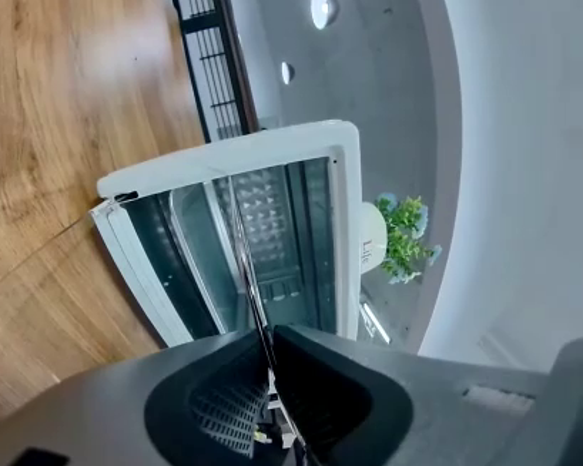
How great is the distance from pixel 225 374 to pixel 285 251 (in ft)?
1.471

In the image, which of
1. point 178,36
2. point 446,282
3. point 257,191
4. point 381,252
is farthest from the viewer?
point 446,282

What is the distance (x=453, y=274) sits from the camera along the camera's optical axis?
1673 millimetres

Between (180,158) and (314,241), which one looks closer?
(180,158)

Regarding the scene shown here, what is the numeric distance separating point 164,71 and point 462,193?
1.808m

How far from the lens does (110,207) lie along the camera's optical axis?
0.163m

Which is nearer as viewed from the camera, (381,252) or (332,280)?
(332,280)

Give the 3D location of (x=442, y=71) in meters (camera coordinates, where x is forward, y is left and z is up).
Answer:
(1.066, -1.027, 1.038)

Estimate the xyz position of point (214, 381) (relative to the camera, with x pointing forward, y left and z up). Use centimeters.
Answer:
(6.7, 2.7, -5.5)

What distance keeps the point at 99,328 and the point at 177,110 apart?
22.18 inches

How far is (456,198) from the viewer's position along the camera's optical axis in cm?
135.3

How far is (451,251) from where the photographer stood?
1539mm

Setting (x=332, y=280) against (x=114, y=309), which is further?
(x=332, y=280)

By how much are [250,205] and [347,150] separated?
1.007 feet

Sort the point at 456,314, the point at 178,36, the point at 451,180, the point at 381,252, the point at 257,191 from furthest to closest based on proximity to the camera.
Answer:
the point at 456,314
the point at 451,180
the point at 178,36
the point at 257,191
the point at 381,252

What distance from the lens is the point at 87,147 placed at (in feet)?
0.543

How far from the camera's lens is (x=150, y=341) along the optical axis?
225 mm

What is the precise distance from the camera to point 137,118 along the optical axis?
0.912ft

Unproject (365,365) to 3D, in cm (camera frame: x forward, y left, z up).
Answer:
(6.8, -2.6, -4.6)

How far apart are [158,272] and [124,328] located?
0.076m

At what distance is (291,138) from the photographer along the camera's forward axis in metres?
0.178

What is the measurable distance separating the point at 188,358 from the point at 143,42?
562 millimetres

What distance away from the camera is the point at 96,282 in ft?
0.527
